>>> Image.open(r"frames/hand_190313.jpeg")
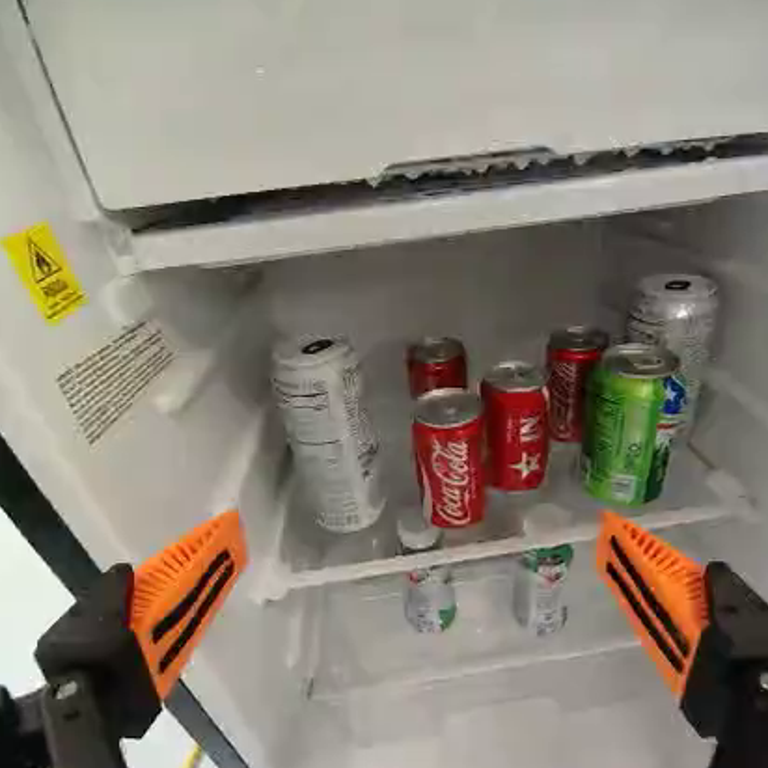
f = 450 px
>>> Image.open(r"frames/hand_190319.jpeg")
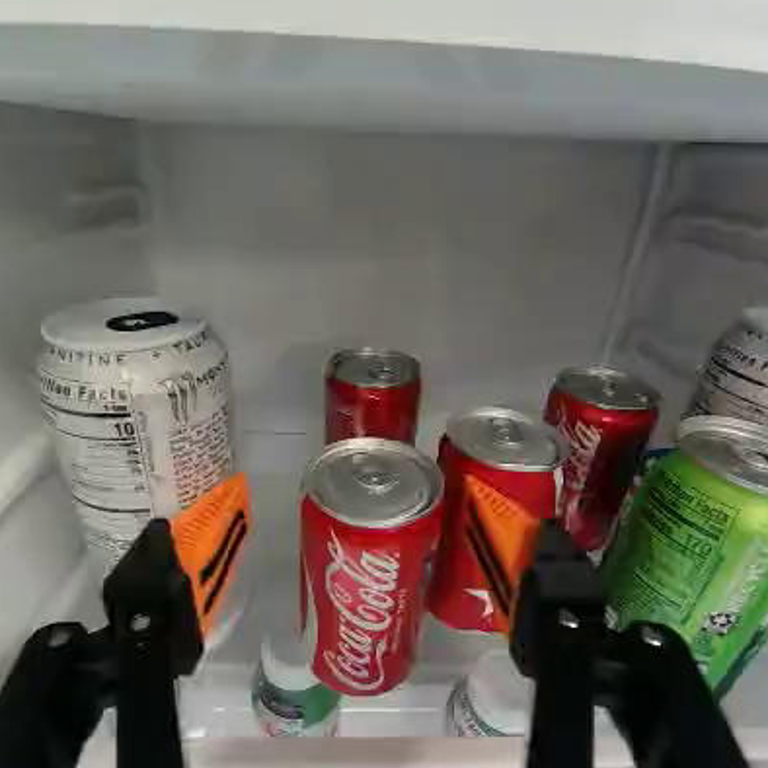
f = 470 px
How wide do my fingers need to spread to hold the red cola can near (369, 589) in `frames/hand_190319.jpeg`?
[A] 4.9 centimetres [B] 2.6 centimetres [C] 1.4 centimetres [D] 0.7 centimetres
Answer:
A
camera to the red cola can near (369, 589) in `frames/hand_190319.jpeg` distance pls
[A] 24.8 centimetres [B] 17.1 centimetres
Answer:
B
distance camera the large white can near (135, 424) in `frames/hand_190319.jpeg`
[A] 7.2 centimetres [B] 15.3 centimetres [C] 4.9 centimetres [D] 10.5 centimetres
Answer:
B
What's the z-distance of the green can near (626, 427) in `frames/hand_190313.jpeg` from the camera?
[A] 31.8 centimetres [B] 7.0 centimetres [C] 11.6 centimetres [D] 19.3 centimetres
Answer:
A
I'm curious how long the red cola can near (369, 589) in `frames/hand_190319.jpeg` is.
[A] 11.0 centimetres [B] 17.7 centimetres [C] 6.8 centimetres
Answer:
A
